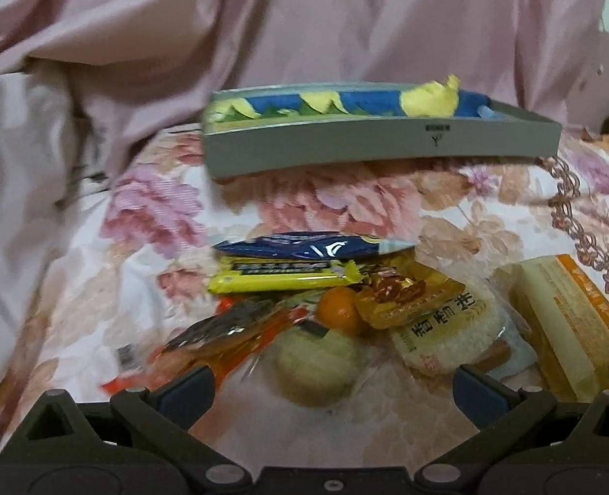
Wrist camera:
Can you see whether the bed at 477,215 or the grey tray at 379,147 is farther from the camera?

the bed

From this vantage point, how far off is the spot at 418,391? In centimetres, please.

20.4 cm

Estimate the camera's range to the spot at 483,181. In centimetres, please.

32.5 cm

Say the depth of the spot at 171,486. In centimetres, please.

5.1 cm

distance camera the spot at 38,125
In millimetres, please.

266 mm

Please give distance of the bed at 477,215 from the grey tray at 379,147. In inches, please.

5.4 in

